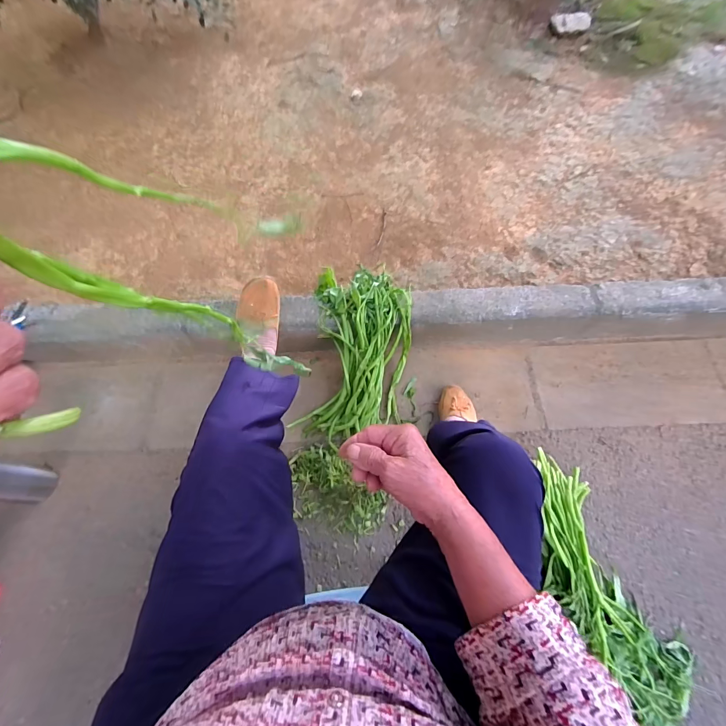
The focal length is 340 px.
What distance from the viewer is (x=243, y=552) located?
1.378 feet

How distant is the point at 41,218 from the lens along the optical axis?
1.049 meters

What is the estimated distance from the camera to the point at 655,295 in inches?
33.50

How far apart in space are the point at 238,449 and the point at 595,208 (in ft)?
4.051

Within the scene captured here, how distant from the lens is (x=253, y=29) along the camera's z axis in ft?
4.763

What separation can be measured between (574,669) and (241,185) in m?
1.300

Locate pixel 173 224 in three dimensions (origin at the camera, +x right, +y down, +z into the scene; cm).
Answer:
(-57.7, -42.1, 104.4)

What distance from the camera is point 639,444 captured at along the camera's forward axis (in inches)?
32.56

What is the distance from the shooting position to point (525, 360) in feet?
3.053

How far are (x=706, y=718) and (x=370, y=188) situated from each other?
4.561ft

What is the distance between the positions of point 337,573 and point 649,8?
2.392m

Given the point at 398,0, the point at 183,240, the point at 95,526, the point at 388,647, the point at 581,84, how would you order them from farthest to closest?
the point at 398,0
the point at 581,84
the point at 183,240
the point at 95,526
the point at 388,647

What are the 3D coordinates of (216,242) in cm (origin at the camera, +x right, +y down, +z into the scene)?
(-43.5, -35.9, 102.1)

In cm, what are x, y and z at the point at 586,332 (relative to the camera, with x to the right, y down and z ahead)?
(59.8, -8.2, 92.0)

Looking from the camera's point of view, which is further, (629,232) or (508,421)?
(629,232)

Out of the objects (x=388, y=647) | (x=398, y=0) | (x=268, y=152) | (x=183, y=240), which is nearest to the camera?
(x=388, y=647)

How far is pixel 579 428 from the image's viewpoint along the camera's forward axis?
0.852 m

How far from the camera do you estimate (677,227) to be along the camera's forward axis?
40.88 inches

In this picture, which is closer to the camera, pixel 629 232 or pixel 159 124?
pixel 629 232

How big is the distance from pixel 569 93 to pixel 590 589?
162.4 cm

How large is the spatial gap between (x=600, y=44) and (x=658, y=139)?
51.9cm

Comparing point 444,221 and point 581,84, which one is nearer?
point 444,221

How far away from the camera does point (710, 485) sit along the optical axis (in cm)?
78.0
